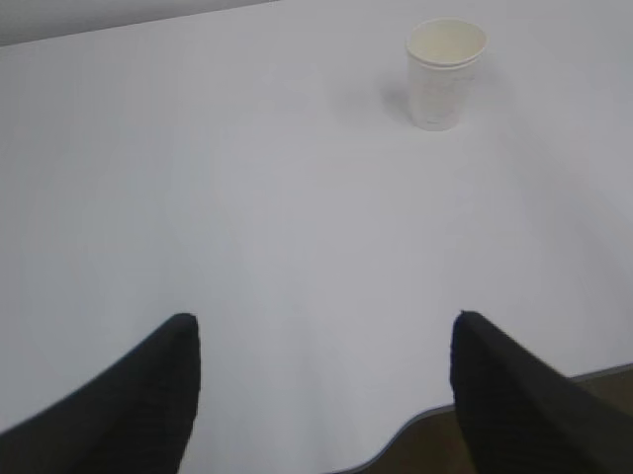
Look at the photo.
more remote of the spot at pixel (77, 453) and the paper cup near (445, 72) ... the paper cup near (445, 72)
the spot at pixel (518, 84)/the spot at pixel (198, 446) closer to camera ... the spot at pixel (198, 446)
estimated depth of the spot at pixel (397, 362) ... 14.2 inches
estimated depth of the spot at pixel (612, 356) ... 13.8 inches
the paper cup near (445, 72) distance from the spot at pixel (397, 362) ... 10.2 inches
d(the spot at pixel (77, 453), the spot at pixel (198, 446)) ... 11.8 inches
distance camera to the spot at pixel (568, 133) ... 19.2 inches
